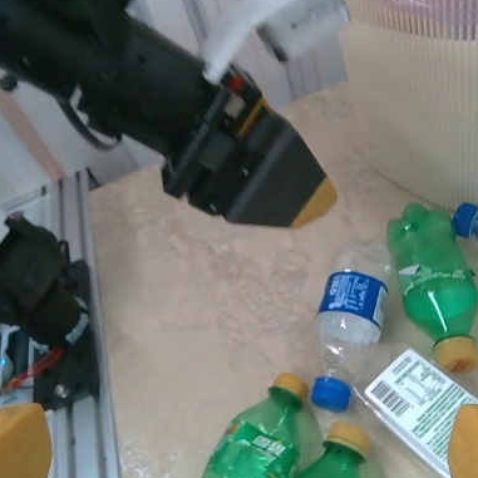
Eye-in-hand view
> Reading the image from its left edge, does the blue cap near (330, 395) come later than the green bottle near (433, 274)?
No
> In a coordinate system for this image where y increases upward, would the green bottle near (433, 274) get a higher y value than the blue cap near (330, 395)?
Yes
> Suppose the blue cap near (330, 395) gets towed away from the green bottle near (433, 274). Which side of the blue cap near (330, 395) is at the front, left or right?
Left
